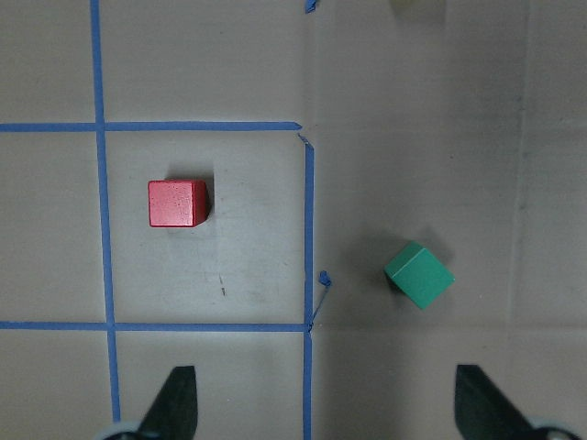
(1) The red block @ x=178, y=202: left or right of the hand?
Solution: left
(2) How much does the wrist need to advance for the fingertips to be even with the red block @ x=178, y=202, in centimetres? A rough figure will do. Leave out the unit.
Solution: 29
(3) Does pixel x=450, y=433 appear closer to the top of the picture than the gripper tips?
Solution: no
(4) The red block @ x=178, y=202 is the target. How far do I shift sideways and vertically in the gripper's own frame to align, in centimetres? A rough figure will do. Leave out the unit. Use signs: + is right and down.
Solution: [-14, -5]
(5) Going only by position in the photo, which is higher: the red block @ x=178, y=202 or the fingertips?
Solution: the red block @ x=178, y=202
